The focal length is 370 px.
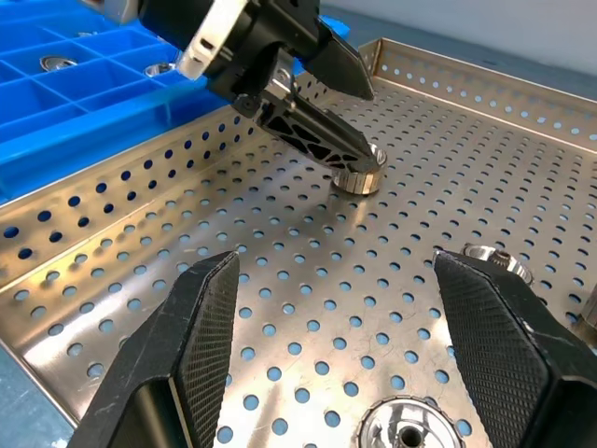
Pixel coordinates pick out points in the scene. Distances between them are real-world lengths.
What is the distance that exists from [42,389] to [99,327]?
0.031 metres

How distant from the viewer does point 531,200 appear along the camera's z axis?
0.270 metres

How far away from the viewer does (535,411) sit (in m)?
0.061

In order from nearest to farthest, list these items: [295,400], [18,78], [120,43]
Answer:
[295,400]
[18,78]
[120,43]

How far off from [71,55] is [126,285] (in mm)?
244

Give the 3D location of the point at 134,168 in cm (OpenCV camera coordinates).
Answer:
(-9.0, -3.2, 20.7)

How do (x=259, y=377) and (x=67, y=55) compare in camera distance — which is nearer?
(x=259, y=377)

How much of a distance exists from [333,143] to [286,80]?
49 mm

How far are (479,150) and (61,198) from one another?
314 mm

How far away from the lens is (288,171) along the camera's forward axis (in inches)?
10.44

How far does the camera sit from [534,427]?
61mm

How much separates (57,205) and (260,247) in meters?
0.105

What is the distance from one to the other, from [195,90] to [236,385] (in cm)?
17.4

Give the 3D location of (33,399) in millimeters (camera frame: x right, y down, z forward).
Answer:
(-102, 68, 142)

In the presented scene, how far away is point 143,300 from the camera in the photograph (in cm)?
17.8

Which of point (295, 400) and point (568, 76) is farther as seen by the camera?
point (568, 76)

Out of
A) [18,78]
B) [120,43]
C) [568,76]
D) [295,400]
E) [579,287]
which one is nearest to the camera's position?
[295,400]

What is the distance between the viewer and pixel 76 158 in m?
0.187

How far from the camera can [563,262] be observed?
224 mm

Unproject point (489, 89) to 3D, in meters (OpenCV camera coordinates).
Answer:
(0.199, -0.138, 0.369)

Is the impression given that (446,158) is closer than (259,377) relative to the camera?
No

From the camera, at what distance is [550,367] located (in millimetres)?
58

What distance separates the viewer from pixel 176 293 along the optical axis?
2.95 inches
